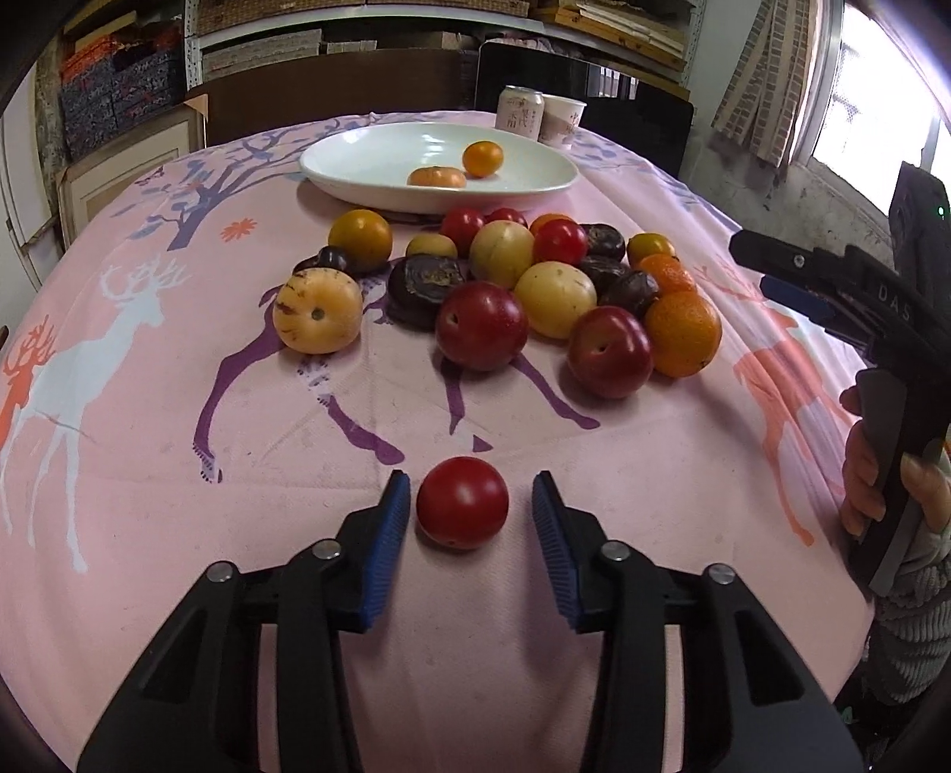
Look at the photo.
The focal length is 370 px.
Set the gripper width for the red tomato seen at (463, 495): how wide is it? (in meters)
0.029 meters.
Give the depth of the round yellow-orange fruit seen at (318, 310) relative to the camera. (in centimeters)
14.3 centimeters.
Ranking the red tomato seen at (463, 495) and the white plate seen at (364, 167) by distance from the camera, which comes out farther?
The white plate.
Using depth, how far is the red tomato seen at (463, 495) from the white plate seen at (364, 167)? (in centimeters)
33.6 centimeters.
